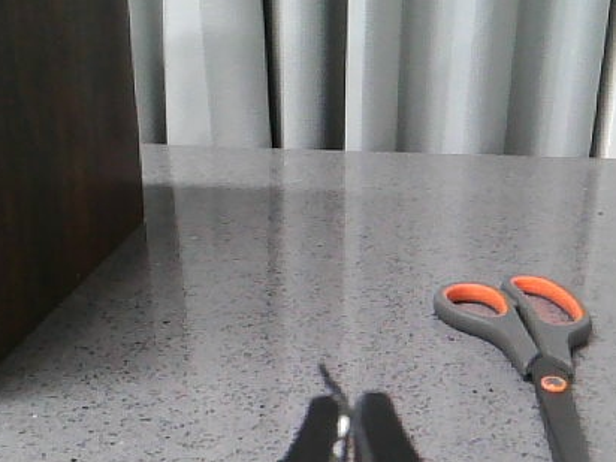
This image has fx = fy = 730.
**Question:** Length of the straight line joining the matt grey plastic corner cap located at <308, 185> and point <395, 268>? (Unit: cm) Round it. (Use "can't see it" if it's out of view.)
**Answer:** can't see it

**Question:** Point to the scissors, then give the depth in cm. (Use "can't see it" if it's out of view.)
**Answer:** <539, 352>, 34 centimetres

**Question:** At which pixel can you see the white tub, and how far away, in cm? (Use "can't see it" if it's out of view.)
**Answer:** can't see it

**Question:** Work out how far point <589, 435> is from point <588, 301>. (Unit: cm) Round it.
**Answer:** about 14 centimetres

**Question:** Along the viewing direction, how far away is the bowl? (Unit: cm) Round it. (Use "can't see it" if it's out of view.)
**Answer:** can't see it

